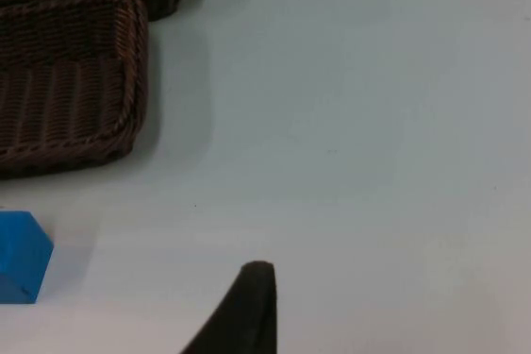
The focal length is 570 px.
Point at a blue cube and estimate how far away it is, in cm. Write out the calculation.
Location: (25, 247)
Opposite edges: (26, 212), (26, 303)
Size in pixels = 303 − 212 = 91 px
Physical size ≈ 6.6 cm
Depth = focal length × physical size / size in pixels = 570 × 6.6 / 91 = 41.3 cm
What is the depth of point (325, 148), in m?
0.49
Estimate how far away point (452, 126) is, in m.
0.50
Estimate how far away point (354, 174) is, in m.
0.48
